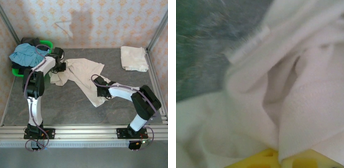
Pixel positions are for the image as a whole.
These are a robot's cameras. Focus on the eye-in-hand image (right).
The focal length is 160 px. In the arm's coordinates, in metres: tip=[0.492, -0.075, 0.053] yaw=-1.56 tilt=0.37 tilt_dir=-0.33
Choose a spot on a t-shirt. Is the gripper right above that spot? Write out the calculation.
T-shirt: at (323, 114)
Where the gripper would land: (276, 130)
Gap right in the image ≈ 0.027 m
Gap up in the image ≈ 0.019 m
Image right, in the arm's axes = (cos(yaw), sin(yaw)) = (cos(-1.56), sin(-1.56)) = (0.011, -1.000)
Image up, in the arm's axes = (-sin(yaw), cos(yaw)) = (1.000, 0.011)
Move = gap right · image right + gap up · image up = 0.027 · (0.011, -1.000) + 0.019 · (1.000, 0.011) = (0.019, -0.027) m
New position = tip + move = (0.492, -0.075) + (0.019, -0.027) = (0.511, -0.102) m
Distance to move = √(0.019² + (-0.027)²) = 0.033 m
Lined up (within 0.02 m)? 0.033 ≥ 0.02, so no
